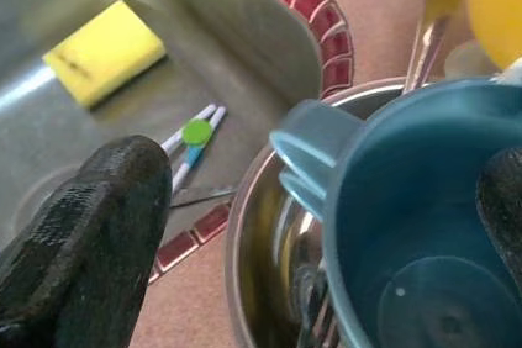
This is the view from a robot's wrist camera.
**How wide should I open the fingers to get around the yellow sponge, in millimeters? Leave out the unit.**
89

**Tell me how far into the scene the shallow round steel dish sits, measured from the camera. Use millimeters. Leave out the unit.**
182

